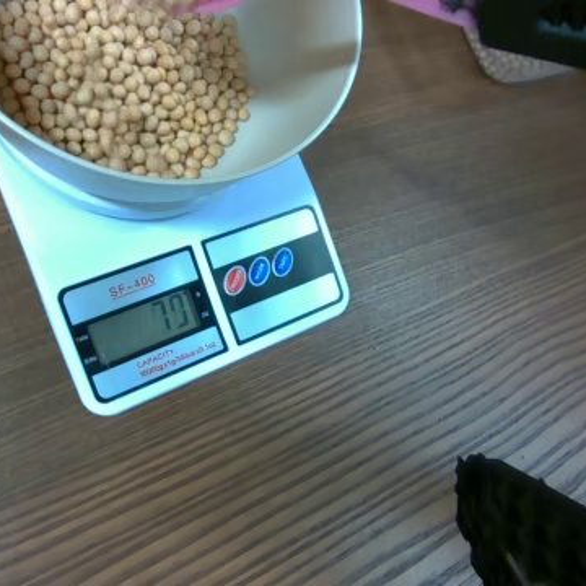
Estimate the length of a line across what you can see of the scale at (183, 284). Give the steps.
Actual size: about 15.0 cm
Opposite edges: (30, 265), (301, 163)
Size in pixels = sqrt((301 - 30)^2 + (265 - 163)^2) = 290 px
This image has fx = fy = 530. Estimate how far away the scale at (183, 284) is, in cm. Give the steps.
Depth = focal length * actual size / size in pixels = 530 * 15.0 / 290 = 27.4 cm
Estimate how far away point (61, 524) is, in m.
0.24
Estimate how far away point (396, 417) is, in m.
0.30
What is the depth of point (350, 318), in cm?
30.6
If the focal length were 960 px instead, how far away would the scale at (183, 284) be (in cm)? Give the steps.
Depth = focal length * actual size / size in pixels = 960 * 15.0 / 290 = 49.7 cm
